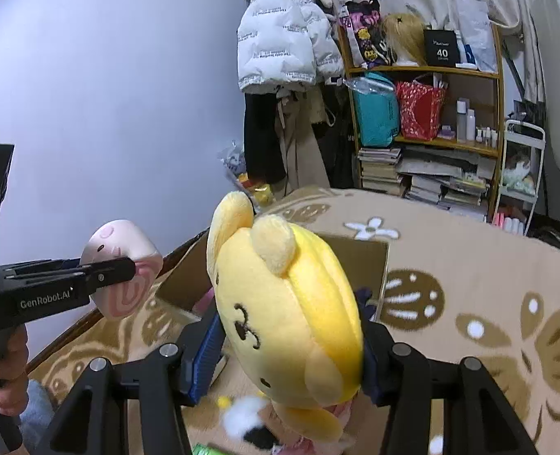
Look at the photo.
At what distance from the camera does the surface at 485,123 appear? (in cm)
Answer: About 80.5 cm.
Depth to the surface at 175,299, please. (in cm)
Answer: Maybe 29.7 cm.
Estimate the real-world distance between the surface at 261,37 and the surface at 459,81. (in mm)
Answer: ~888 mm
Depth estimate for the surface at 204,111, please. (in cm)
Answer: The surface at 204,111 sits about 114.2 cm away.
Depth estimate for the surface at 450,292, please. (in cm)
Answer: Roughly 29.7 cm.
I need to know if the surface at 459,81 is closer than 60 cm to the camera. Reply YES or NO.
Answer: NO
